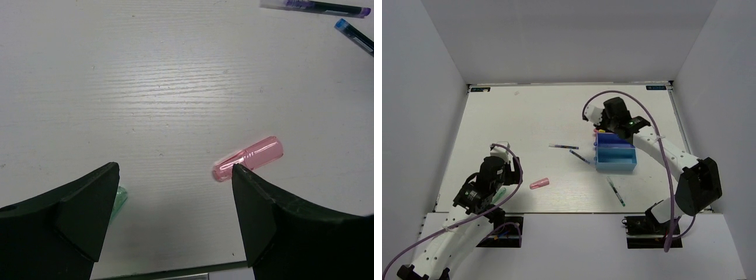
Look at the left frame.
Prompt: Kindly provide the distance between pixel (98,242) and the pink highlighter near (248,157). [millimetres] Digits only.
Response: 191

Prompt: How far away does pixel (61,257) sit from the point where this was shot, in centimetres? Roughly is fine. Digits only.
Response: 8

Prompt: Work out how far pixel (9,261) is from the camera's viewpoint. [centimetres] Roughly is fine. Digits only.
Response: 6

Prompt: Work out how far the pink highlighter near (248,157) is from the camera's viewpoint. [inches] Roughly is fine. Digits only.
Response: 10

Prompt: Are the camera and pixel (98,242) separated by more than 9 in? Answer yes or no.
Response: No

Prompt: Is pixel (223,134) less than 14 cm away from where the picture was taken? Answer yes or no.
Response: No

